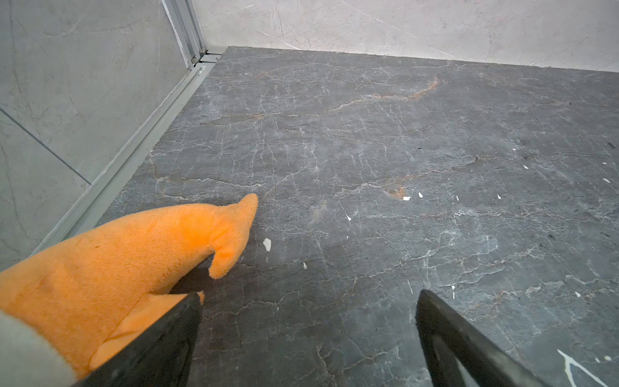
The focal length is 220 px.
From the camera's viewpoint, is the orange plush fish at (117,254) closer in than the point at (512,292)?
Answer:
yes
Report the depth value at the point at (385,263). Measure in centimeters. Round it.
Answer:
Depth: 16cm.
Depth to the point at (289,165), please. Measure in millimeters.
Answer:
220mm from the camera.
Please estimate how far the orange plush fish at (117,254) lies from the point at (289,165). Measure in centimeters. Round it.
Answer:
14cm
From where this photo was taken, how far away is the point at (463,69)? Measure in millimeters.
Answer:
Estimated at 338mm.
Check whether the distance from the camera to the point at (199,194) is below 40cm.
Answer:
yes
